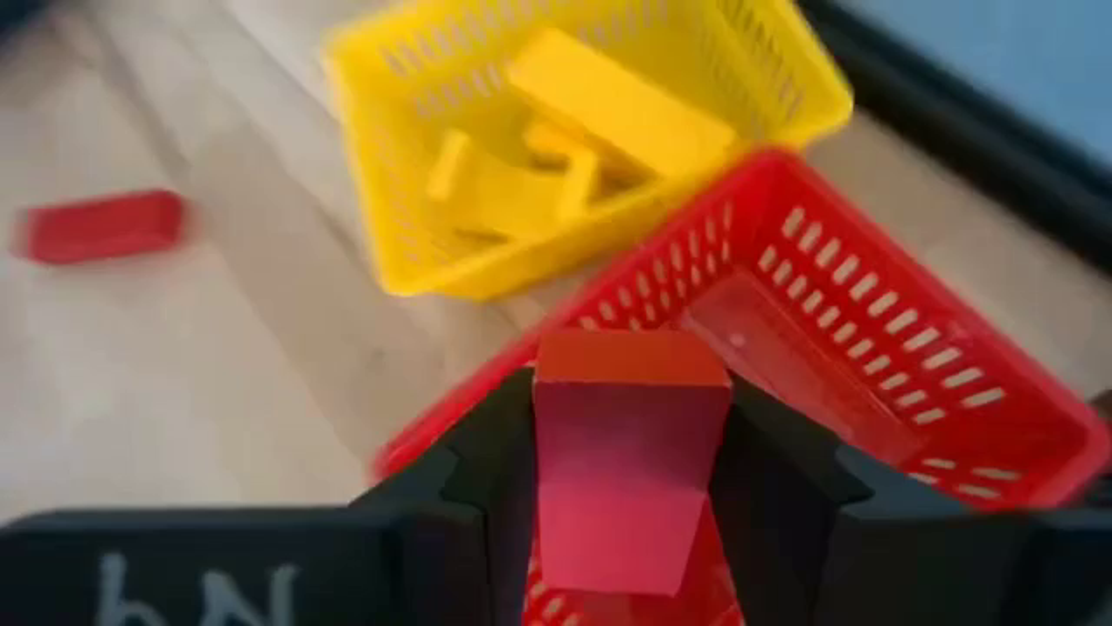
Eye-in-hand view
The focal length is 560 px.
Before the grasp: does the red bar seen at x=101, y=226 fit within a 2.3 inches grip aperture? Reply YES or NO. YES
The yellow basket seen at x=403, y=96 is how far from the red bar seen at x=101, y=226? Around 6.3 inches, point to point.
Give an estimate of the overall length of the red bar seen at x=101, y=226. It's about 3.3 inches long.
